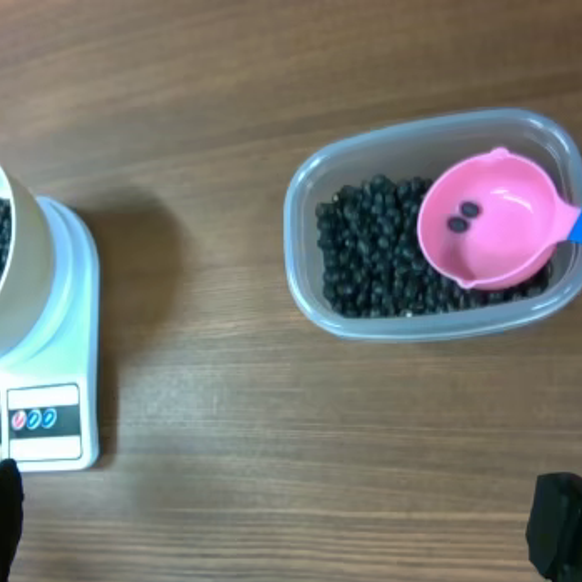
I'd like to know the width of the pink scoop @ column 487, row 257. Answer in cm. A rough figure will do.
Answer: approx. 7 centimeters
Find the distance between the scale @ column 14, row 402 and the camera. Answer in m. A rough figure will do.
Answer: approx. 0.41 meters
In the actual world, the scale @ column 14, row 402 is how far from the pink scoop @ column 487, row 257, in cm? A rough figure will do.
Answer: approx. 35 centimeters
